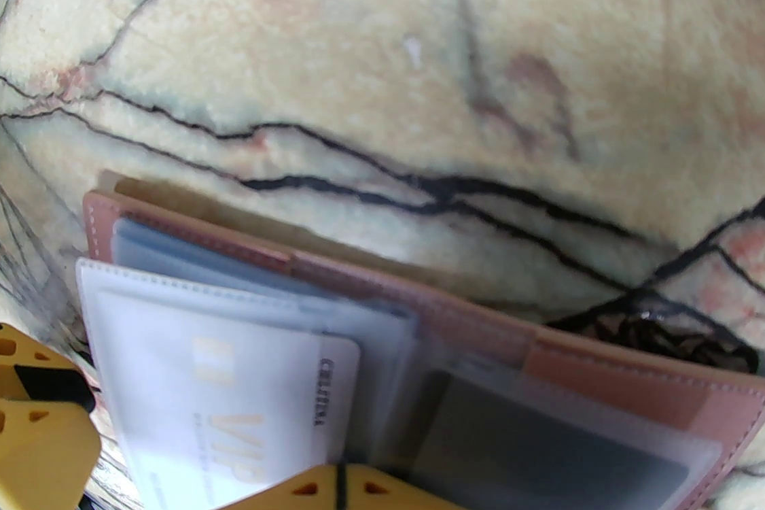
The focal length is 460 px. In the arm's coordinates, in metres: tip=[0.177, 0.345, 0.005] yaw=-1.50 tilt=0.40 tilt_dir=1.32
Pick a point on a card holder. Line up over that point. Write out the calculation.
Card holder: pixel (663, 389)
Going straight down, the gripper lands at: (363, 435)
Error right in the picture ≈ 0.056 m
Error up in the picture ≈ 0.030 m
Picture right, in the arm's axes = (cos(yaw), sin(yaw)) = (cos(-1.50), sin(-1.50)) = (0.071, -0.997)
Picture up, in the arm's axes = (-sin(yaw), cos(yaw)) = (0.997, 0.071)
Move = error right · picture right + error up · picture up = 0.056 · (0.071, -0.997) + 0.030 · (0.997, 0.071) = (0.034, -0.054) m
Target = tip + move = (0.177, 0.345) + (0.034, -0.054) = (0.211, 0.291) m
Length of the move = √(0.034² + (-0.054)²) = 0.064 m
Lined up already (within 0.02 m)? 0.064 ≥ 0.02, so no
